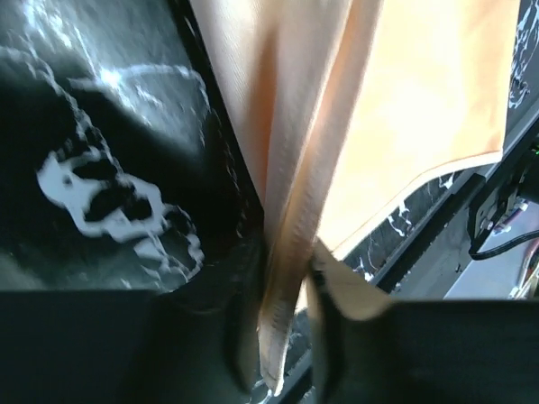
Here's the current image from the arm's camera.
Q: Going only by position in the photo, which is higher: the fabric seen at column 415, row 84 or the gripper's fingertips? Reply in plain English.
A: In the photo, the fabric seen at column 415, row 84 appears higher than the gripper's fingertips.
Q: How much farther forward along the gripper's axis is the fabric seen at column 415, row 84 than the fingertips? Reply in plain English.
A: Approximately 8 centimeters.
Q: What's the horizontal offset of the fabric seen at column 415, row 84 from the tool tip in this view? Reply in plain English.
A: I'd say 7 centimeters to the right.
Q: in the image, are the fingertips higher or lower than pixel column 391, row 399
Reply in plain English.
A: In the image, the fingertips appear higher than pixel column 391, row 399.
